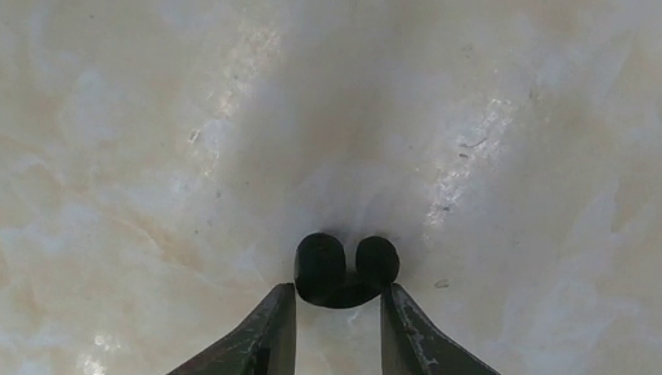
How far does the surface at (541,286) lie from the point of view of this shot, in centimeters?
15.3 cm.
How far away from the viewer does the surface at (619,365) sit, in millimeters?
160 mm.
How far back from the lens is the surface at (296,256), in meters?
0.149 m.
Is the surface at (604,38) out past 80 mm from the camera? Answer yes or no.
Yes.
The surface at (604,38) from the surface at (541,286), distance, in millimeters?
67 mm.
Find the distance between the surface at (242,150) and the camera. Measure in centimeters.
14.3 cm.
